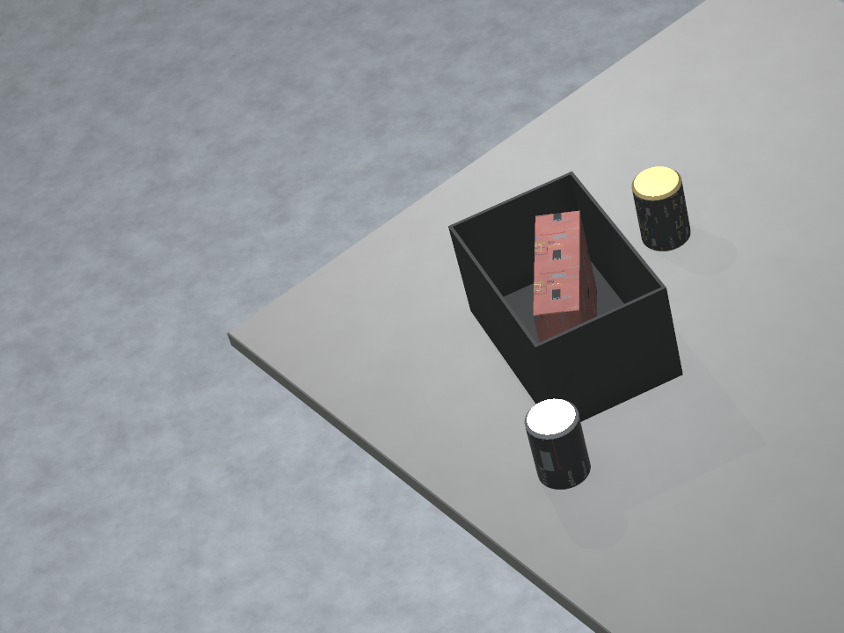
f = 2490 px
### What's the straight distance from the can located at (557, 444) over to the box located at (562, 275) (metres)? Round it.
About 0.3 m apart.

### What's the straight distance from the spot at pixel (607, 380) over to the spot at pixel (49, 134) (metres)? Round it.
About 2.5 m apart.

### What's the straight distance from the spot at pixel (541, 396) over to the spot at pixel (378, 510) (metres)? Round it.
About 1.2 m apart.

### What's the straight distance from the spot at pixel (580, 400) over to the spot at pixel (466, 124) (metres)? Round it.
About 2.0 m apart.

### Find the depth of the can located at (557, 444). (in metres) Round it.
It's 3.3 m away.

